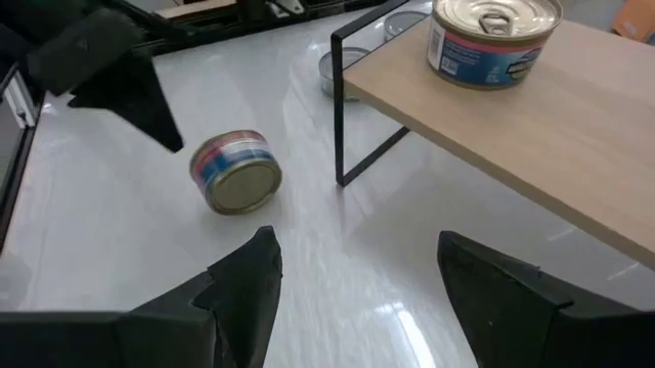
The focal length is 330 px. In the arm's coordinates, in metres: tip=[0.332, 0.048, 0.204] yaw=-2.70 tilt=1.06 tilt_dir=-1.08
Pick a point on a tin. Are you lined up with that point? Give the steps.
Tin: pixel (235, 169)
Going straight down, the gripper lands: below the image
Offset right in the image: about -0.109 m
Offset up in the image: about 0.152 m
Image right, in the arm's axes = (cos(yaw), sin(yaw)) = (cos(-2.70), sin(-2.70)) = (-0.904, -0.427)
Image up, in the arm's axes = (-sin(yaw), cos(yaw)) = (0.427, -0.904)
Move = offset right * image right + offset up * image up = -0.109 * (-0.904, -0.427) + 0.152 * (0.427, -0.904) = (0.163, -0.091) m
New position = tip + move = (0.332, 0.048) + (0.163, -0.091) = (0.495, -0.043) m
Length of the move = sqrt(0.163^2 + (-0.091)^2) = 0.187 m
Lined up (within 0.02 m)? 0.187 >= 0.02, so no
